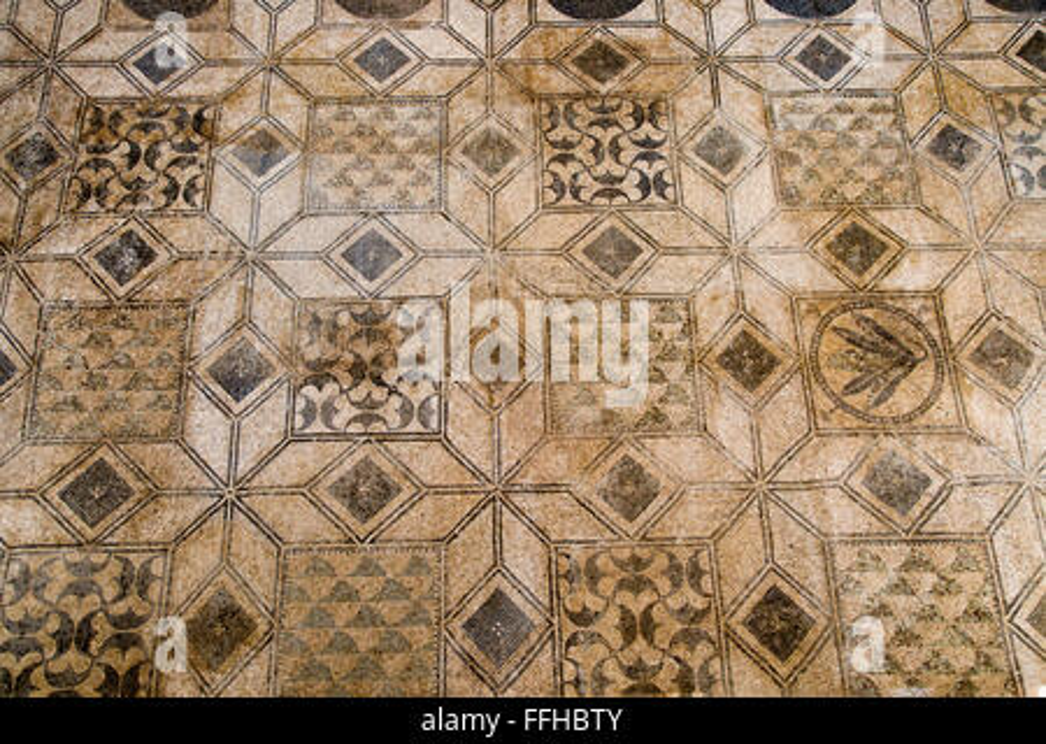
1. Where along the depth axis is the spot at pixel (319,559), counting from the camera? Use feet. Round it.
Along the camera's viewing axis, the spot at pixel (319,559) is 16 ft out.
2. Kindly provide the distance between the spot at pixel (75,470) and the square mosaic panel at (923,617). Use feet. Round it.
Straight-line distance, the spot at pixel (75,470) to the square mosaic panel at (923,617): 10 ft.
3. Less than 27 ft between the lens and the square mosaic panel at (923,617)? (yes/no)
yes
